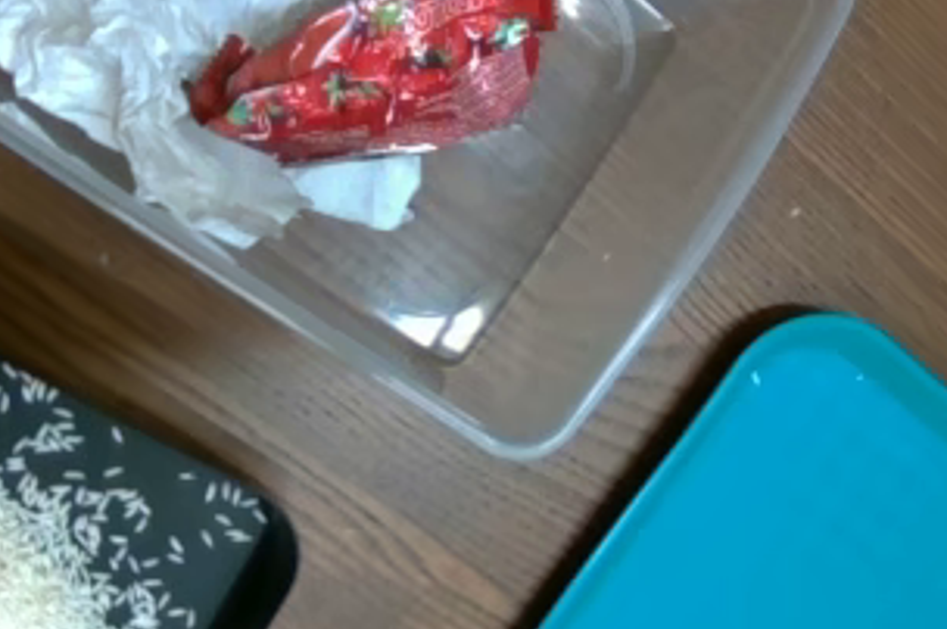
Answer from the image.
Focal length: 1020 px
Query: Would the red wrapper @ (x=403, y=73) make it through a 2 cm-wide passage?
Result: No.
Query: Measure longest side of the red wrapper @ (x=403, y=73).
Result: 11.4 cm, roughly.
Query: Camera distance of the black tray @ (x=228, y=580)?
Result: Roughly 36.8 cm from the viewpoint.
